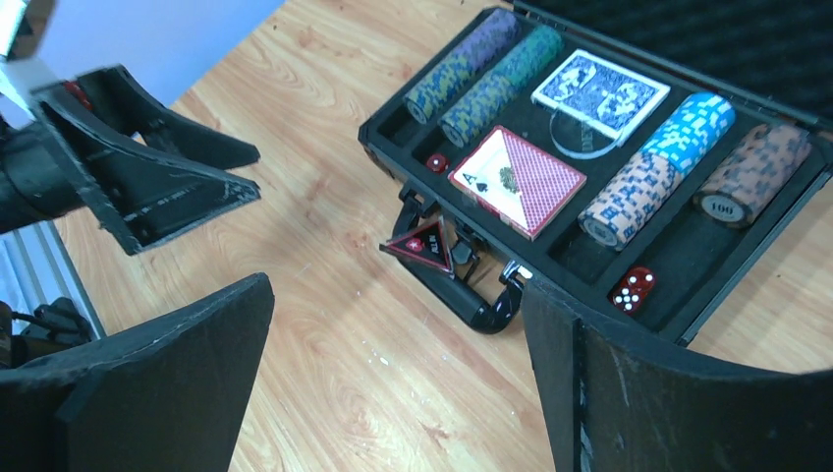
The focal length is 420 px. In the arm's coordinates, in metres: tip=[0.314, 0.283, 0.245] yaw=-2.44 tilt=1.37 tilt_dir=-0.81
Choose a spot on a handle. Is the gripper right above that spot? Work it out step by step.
Handle: at (487, 319)
Where the gripper would land: (480, 381)
Gap right in the image ≈ 0.012 m
Gap up in the image ≈ 0.044 m
Image right, in the arm's axes = (cos(yaw), sin(yaw)) = (cos(-2.44), sin(-2.44)) = (-0.764, -0.645)
Image up, in the arm's axes = (-sin(yaw), cos(yaw)) = (0.645, -0.764)
Move = gap right * image right + gap up * image up = 0.012 * (-0.764, -0.645) + 0.044 * (0.645, -0.764) = (0.019, -0.041) m
Goal = tip + move = (0.314, 0.283) + (0.019, -0.041) = (0.333, 0.242) m
Length of the move = sqrt(0.019^2 + (-0.041)^2) = 0.045 m
Lined up (within 0.02 m)? 0.045 >= 0.02, so no
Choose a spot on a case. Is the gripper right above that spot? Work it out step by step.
Case: at (745, 51)
Where the gripper would land: (480, 381)
Gap right in the image ≈ 0.236 m
Gap up in the image ≈ 0.228 m
Image right, in the arm's axes = (cos(yaw), sin(yaw)) = (cos(-2.44), sin(-2.44)) = (-0.764, -0.645)
Image up, in the arm's axes = (-sin(yaw), cos(yaw)) = (0.645, -0.764)
Move = gap right * image right + gap up * image up = 0.236 * (-0.764, -0.645) + 0.228 * (0.645, -0.764) = (-0.033, -0.326) m
Goal = tip + move = (0.314, 0.283) + (-0.033, -0.326) = (0.281, -0.043) m
Length of the move = sqrt((-0.033)^2 + (-0.326)^2) = 0.328 m
Lined up (within 0.02 m)? 0.328 >= 0.02, so no
